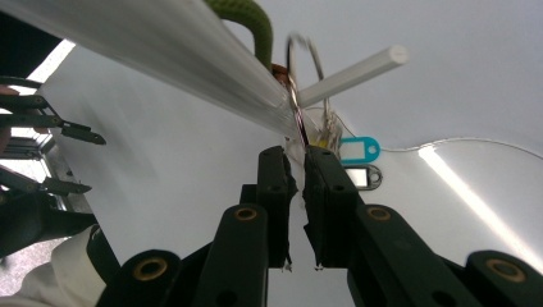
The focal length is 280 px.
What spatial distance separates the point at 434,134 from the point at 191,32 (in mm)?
231

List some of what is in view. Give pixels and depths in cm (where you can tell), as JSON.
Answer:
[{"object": "teal tag", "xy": [357, 151], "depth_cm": 23.2}, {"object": "green cord", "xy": [247, 19]}, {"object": "peg", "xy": [352, 72], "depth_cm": 9.7}]

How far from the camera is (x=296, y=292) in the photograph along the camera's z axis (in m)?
0.258

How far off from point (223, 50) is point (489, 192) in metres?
0.236

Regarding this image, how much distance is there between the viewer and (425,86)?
232 millimetres

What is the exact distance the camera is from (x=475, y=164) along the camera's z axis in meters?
0.215

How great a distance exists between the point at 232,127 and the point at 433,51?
19.4cm

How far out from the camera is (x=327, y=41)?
10.30 inches

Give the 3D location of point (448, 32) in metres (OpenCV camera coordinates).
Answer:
(0.147, -0.100, 0.229)

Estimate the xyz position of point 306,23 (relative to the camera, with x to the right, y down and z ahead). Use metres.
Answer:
(0.035, -0.126, 0.269)

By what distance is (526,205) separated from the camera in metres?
0.203

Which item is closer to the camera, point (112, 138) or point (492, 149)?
point (492, 149)

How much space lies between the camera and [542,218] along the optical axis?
0.654ft

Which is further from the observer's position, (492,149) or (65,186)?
(65,186)

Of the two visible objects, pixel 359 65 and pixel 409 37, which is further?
pixel 409 37

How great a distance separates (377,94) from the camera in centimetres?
24.4

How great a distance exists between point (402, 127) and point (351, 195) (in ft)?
0.618

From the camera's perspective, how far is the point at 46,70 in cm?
120.2
